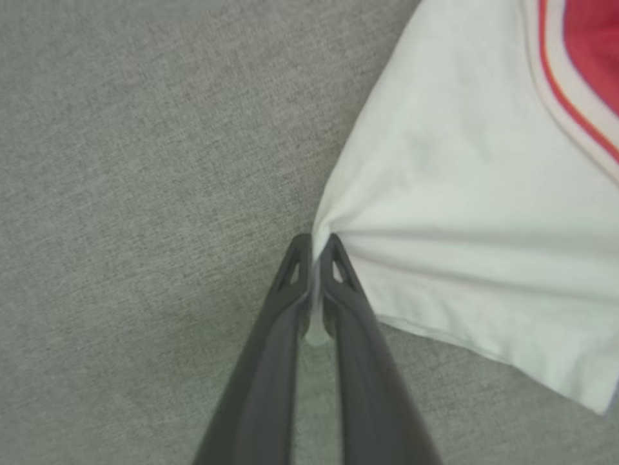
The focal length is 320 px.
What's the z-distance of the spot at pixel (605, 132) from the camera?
approx. 4.1 inches

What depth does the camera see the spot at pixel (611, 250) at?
approx. 4.2 inches

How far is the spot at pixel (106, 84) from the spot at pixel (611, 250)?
approx. 7.6 inches

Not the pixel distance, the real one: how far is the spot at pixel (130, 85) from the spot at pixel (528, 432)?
approx. 8.0 inches

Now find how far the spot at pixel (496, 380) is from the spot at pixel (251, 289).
approx. 3.9 inches

